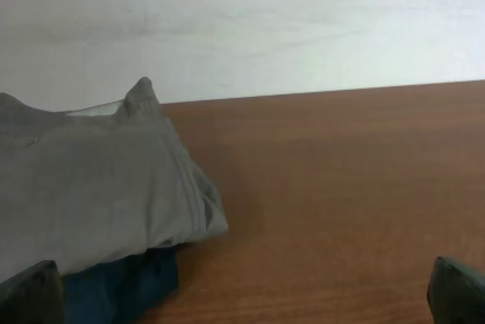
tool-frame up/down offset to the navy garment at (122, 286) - Down by 13.0 cm
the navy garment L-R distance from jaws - Left by 8.7 cm
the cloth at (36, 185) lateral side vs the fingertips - Left
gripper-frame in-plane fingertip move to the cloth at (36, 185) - Left by 15.8 cm, down by 7.8 cm
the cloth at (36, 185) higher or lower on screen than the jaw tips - Higher
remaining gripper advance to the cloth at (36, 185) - 16.6 cm
